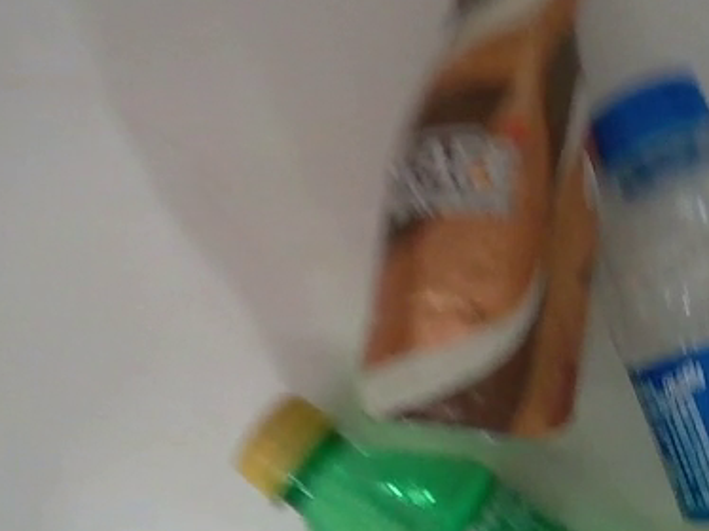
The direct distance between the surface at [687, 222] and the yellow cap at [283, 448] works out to 12.7 cm.
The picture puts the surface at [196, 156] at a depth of 26.9 cm.
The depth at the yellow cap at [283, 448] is 20.8 cm.
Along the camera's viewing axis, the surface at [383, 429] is 24.4 cm out.
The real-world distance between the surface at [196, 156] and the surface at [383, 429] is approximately 11.7 cm.
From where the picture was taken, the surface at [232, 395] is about 25.9 cm away.
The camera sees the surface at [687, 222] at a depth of 20.4 cm.
